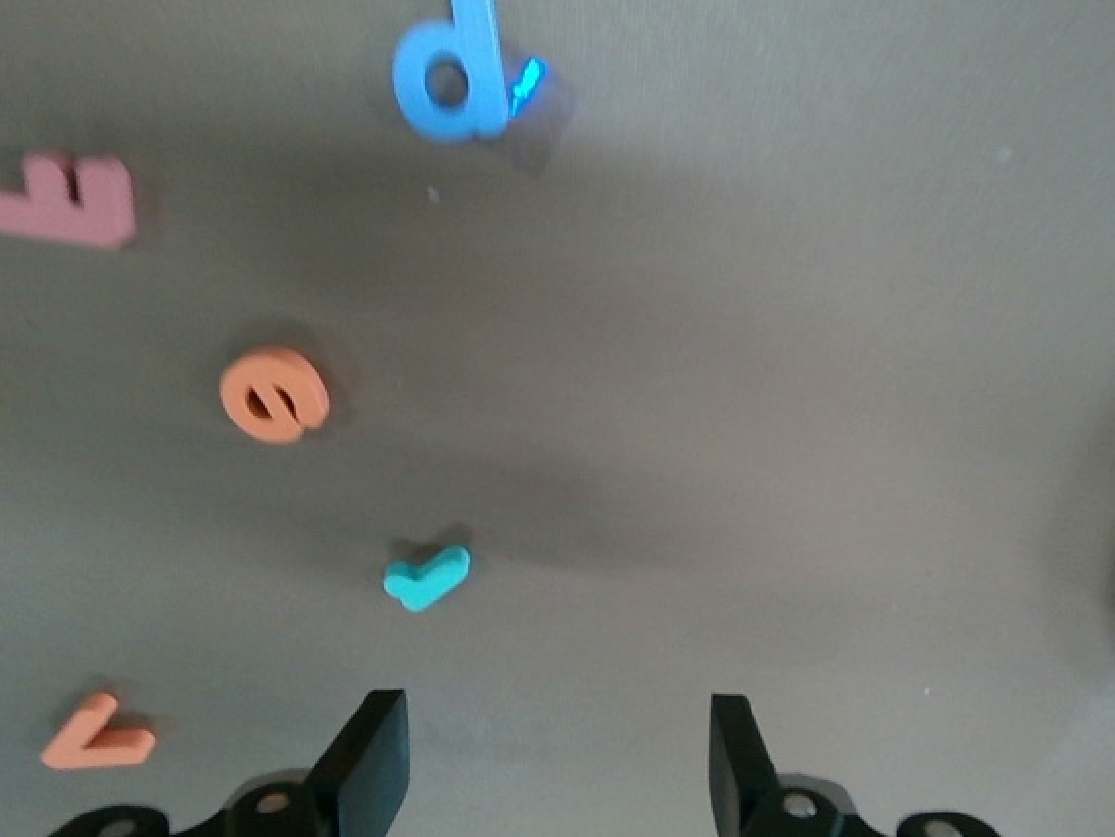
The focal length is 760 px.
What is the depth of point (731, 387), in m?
0.22
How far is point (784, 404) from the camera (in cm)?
22.6
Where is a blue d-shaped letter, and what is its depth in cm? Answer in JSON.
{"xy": [467, 44], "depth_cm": 17.0}
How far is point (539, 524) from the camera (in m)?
0.24
